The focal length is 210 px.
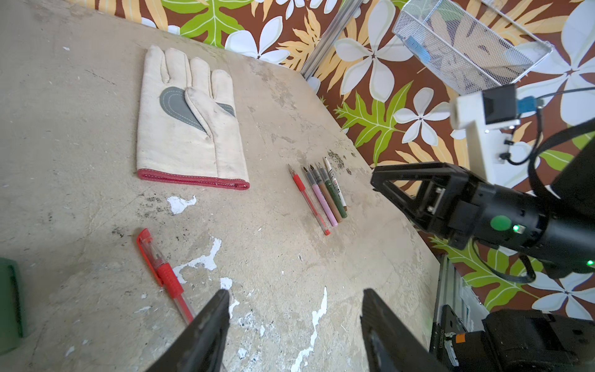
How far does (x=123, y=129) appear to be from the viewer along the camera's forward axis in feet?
0.79

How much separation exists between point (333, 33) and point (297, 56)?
13.1 cm

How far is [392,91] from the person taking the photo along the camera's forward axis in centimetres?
62.2

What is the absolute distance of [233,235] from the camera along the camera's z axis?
9.88 inches

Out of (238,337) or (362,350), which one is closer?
(238,337)

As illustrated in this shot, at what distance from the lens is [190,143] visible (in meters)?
0.27

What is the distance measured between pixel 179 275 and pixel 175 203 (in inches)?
2.85

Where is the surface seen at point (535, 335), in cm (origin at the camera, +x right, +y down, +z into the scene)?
(33.6, 19.9, 29.2)

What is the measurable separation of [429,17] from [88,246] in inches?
30.31

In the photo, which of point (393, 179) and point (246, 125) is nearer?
point (393, 179)

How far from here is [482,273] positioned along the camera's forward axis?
0.58 m

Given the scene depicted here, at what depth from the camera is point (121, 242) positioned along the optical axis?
18.4 centimetres

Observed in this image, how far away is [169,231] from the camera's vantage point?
0.21 m

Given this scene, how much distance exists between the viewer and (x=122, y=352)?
0.498 ft

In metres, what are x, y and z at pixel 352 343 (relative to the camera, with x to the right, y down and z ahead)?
(0.074, 0.195, 0.272)

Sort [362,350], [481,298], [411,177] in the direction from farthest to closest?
[481,298]
[362,350]
[411,177]

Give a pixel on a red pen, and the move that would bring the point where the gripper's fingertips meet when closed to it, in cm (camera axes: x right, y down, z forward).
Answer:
(163,272), offset (-11.6, 2.2, 8.9)

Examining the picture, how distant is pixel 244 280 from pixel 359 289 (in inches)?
7.75
